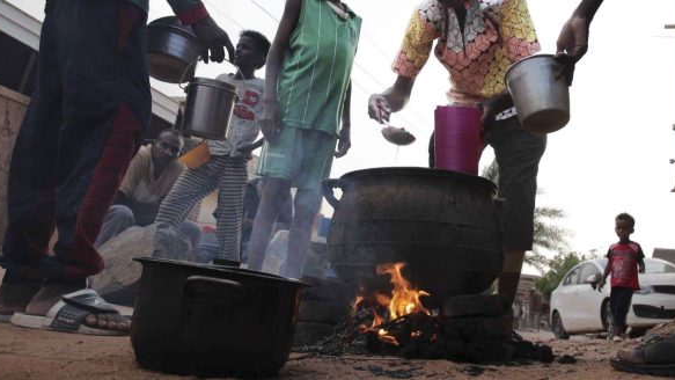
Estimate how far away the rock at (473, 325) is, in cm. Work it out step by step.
Endpoints: (441, 327), (512, 326)
Physical span ≈ 33.7 cm
Apparent span = √((512 - 441)² + (327 - 326)²) = 71 px
Focal length ≈ 630 px
Distance from the camera = focal length · physical span / apparent span = 630 · 33.7 / 71 = 299.0 cm
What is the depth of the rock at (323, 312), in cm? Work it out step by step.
Endpoints: (298, 309), (348, 313)
Physical span ≈ 26.7 cm
Apparent span = √((348 - 298)² + (313 - 309)²) = 50 px
Distance from the camera = focal length · physical span / apparent span = 630 · 26.7 / 50 = 336.4 cm
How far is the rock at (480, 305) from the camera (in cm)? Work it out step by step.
Endpoints: (441, 307), (511, 305)
Physical span ≈ 33.9 cm
Apparent span = √((511 - 441)² + (307 - 305)²) = 70 px
Distance from the camera = focal length · physical span / apparent span = 630 · 33.9 / 70 = 305.1 cm
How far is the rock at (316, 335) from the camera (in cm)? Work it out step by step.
Endpoints: (295, 327), (334, 330)
Physical span ≈ 20.7 cm
Apparent span = √((334 - 295)² + (330 - 327)²) = 39 px
Distance from the camera = focal length · physical span / apparent span = 630 · 20.7 / 39 = 334.4 cm
